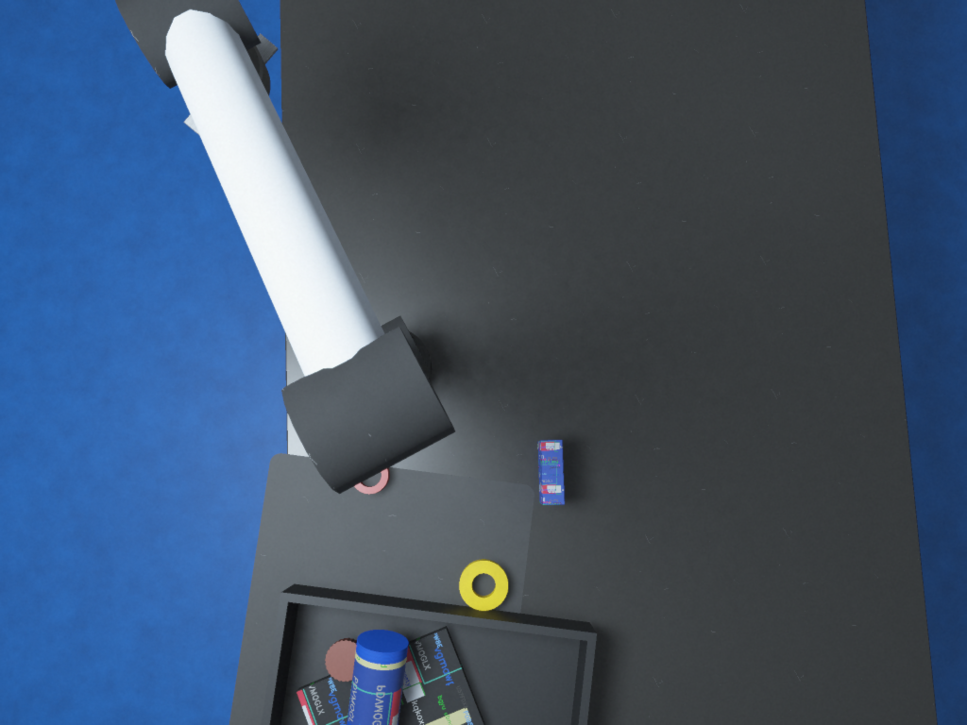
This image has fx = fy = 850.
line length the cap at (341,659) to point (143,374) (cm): 118.1
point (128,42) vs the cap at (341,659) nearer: cap at (341,659)
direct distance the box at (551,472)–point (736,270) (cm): 39.4
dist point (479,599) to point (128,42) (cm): 173.7
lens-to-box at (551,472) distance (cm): 109.7
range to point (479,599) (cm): 112.8
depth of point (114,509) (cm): 199.9
